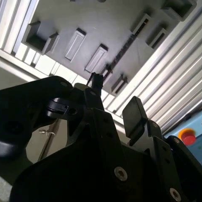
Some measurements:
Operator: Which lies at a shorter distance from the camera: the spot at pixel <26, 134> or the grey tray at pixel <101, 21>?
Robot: The spot at pixel <26, 134>.
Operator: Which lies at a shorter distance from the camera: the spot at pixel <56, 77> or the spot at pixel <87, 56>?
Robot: The spot at pixel <56, 77>.
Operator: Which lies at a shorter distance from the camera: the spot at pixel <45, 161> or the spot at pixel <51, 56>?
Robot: The spot at pixel <45, 161>.
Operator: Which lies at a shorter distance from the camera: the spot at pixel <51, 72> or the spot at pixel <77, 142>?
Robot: The spot at pixel <77, 142>.
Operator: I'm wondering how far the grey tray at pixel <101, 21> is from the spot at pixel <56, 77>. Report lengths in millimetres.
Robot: About 209 mm.
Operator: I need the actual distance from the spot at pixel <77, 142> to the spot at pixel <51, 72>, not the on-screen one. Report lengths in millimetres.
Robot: About 285 mm.
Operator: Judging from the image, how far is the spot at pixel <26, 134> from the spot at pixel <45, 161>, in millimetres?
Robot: About 13 mm.
